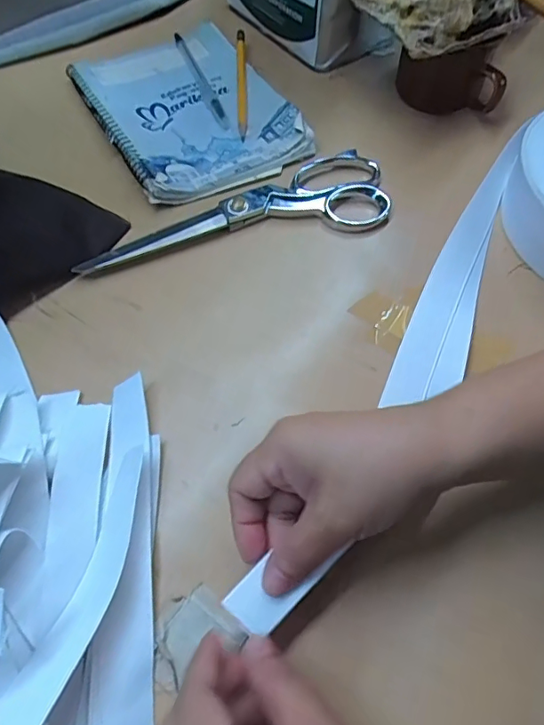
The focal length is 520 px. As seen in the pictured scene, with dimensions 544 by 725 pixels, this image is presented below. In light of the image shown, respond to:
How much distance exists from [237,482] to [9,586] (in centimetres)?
11.9

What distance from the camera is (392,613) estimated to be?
265 mm

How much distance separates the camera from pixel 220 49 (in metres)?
0.485

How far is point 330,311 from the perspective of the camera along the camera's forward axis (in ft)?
1.173

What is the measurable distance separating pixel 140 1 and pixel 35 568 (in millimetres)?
515

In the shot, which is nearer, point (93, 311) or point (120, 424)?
point (120, 424)

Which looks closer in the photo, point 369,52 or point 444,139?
point 444,139

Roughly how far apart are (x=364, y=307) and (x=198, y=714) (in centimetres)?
25.3

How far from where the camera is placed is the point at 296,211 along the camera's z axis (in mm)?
392

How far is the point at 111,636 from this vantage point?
9.91 inches

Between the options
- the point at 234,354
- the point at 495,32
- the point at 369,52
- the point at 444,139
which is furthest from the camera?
the point at 369,52

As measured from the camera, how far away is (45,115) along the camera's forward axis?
1.464 ft

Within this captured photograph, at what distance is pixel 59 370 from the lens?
32.9cm

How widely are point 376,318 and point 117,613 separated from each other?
23.6 centimetres

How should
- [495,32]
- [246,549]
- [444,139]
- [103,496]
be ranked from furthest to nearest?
1. [444,139]
2. [495,32]
3. [103,496]
4. [246,549]

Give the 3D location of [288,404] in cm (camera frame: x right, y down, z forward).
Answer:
(1.0, 2.7, 32.6)

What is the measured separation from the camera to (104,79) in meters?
0.462

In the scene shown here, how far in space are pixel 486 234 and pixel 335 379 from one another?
156mm

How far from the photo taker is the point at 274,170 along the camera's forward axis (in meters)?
0.421

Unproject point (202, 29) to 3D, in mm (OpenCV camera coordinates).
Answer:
(-67, -320, 496)

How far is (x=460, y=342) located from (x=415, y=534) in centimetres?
12.8

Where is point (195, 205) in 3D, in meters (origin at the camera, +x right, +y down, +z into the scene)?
(-0.060, -0.121, 0.399)
